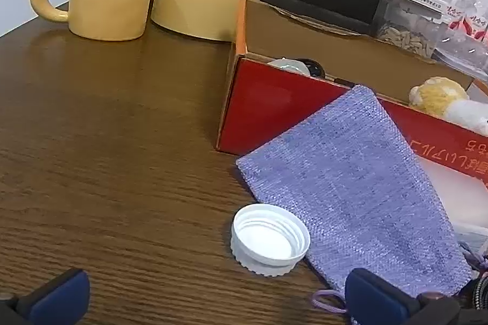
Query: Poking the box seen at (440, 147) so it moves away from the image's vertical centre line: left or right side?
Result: left
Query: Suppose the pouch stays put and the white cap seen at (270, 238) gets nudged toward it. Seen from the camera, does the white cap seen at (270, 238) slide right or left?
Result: right
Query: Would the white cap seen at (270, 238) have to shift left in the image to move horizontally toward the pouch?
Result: no
